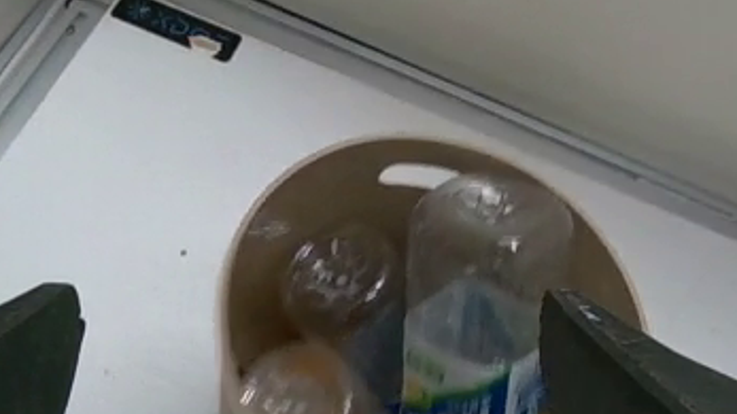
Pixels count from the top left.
What advance is still needed to bring the fingertips level with the orange-tinted bottle at (298,406)?

8.9 centimeters

What advance is still needed to bring the fingertips level with the blue-green label at (474,332)?

11.8 centimeters

Relative to the gripper, is the orange-tinted bottle at (298,406) on the left? Reply YES or NO.

YES

Which side of the fingers is the blue-green label at (474,332) on, and how far over?

Right: 6.9 centimeters

